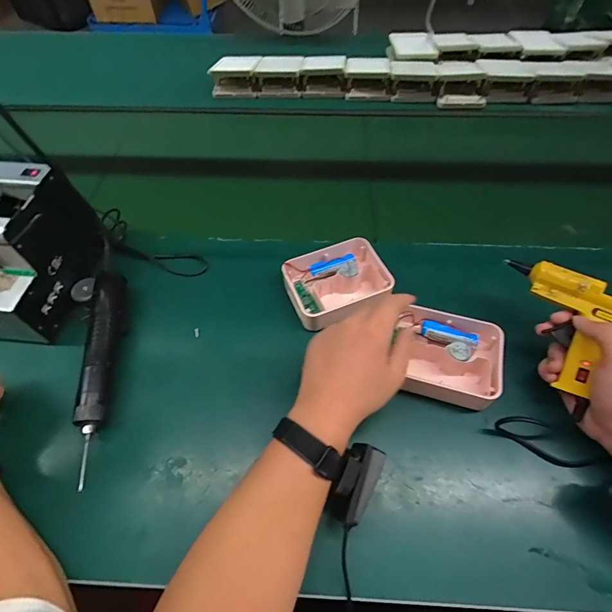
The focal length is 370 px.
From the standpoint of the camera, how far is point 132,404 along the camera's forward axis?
43.4 centimetres

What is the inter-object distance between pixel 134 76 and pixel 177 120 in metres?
0.261

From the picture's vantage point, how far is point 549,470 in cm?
39.3

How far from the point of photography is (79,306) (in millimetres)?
504

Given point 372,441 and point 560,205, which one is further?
point 560,205

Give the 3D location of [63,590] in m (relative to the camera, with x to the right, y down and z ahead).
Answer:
(-0.208, 0.245, 0.319)

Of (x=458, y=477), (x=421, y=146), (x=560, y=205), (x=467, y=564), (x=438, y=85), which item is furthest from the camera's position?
(x=421, y=146)

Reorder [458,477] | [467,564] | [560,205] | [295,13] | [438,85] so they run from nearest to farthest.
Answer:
[467,564]
[458,477]
[560,205]
[438,85]
[295,13]

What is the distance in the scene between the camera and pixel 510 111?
802 millimetres

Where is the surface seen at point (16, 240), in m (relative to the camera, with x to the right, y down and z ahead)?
(-0.322, -0.072, 0.412)

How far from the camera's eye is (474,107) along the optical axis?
795mm

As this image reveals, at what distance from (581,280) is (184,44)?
107.0cm

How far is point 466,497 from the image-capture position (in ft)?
1.264

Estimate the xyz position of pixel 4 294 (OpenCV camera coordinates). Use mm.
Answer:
(-346, -13, 426)

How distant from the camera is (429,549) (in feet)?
1.191

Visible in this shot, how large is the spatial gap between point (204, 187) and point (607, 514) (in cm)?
68.9

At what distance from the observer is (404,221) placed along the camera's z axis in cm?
104.6

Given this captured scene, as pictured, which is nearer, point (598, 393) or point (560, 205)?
point (598, 393)

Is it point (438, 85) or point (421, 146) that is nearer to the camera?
point (438, 85)

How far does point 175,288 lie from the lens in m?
0.527

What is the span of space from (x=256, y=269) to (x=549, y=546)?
0.458m

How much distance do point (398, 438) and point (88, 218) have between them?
47.6 cm

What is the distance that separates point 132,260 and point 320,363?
350 millimetres
